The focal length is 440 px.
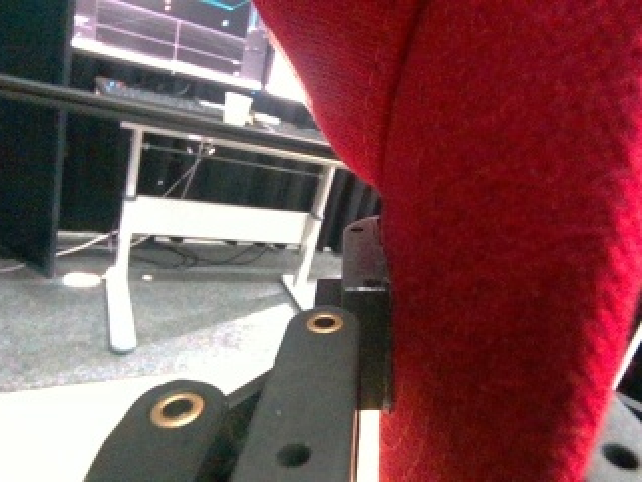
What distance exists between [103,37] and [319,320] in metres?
1.565

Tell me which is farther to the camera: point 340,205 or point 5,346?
point 340,205

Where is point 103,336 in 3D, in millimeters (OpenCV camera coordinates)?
(-680, 300, 1420)

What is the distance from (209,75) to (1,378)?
107.2cm

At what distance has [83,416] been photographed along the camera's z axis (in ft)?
1.374

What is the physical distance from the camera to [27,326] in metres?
1.380

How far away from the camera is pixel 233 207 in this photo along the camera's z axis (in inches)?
67.24

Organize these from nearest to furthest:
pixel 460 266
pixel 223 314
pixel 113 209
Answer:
pixel 460 266, pixel 223 314, pixel 113 209

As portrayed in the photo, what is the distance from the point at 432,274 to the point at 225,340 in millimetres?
1558

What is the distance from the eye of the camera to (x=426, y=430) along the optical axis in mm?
74

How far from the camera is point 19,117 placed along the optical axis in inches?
53.20

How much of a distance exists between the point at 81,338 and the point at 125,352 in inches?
5.82

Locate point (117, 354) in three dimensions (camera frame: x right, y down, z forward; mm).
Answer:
(-611, 343, 1362)

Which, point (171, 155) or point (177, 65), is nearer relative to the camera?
point (177, 65)

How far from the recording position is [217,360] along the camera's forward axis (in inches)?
56.57

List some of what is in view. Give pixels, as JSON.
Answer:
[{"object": "red cloth", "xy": [520, 250]}]

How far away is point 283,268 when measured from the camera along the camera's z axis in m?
2.198

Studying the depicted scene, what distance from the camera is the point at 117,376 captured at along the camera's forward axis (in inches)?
50.34
